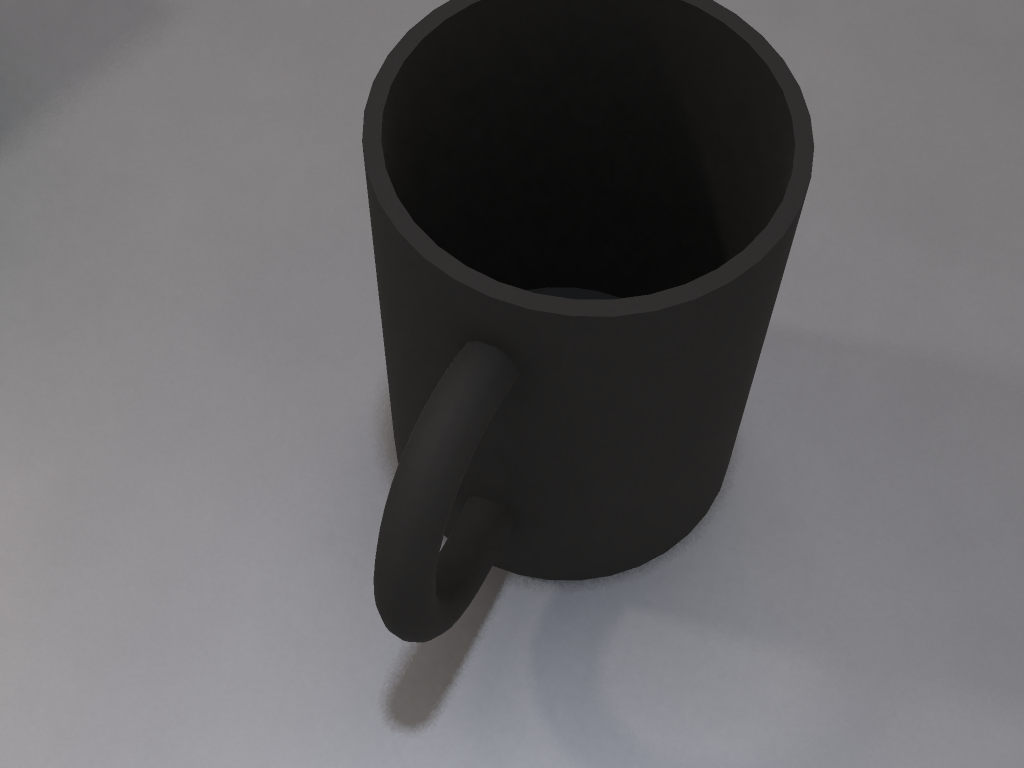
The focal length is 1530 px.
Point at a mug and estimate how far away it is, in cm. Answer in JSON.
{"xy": [570, 207], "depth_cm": 31.4}
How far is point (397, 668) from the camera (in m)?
0.297
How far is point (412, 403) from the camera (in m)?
0.276
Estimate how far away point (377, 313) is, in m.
0.339
